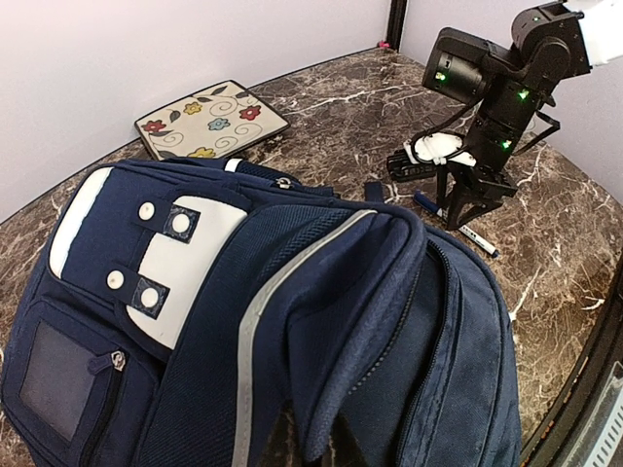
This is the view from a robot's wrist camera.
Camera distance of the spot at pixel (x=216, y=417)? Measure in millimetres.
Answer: 159 millimetres
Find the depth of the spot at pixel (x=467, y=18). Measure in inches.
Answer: 23.6 inches
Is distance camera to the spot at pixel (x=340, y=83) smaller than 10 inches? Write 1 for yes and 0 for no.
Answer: 0
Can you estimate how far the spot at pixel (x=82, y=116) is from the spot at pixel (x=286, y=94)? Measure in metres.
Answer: 0.378 metres
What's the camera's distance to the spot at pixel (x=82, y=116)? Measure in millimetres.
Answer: 460 millimetres
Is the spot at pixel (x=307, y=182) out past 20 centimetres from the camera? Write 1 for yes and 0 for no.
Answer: 1
